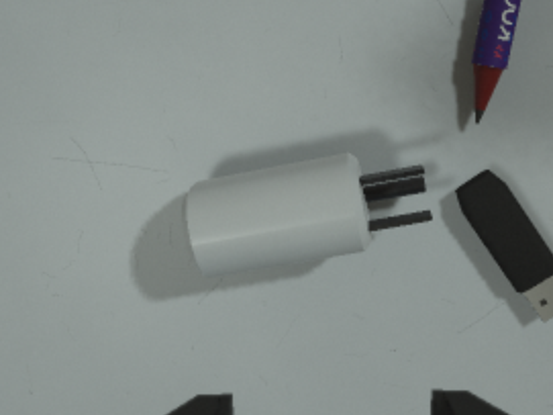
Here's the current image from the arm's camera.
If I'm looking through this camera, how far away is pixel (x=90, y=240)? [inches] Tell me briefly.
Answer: Pixel (x=90, y=240) sits 9.5in from the camera.
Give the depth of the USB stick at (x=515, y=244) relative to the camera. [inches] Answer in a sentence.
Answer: The picture puts the USB stick at (x=515, y=244) at a depth of 8.5in.
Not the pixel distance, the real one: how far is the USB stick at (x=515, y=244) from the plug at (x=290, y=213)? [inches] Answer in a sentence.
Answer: The direct distance between the USB stick at (x=515, y=244) and the plug at (x=290, y=213) works out to 2.7in.
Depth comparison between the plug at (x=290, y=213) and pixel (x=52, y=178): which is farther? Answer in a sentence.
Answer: Between the plug at (x=290, y=213) and pixel (x=52, y=178), the greater distance from the camera belongs to pixel (x=52, y=178).
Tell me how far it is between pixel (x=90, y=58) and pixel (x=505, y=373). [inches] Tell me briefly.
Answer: distance from pixel (x=90, y=58) to pixel (x=505, y=373) is roughly 6.2in
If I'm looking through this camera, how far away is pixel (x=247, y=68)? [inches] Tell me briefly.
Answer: The distance from the camera to pixel (x=247, y=68) is 8.8in.
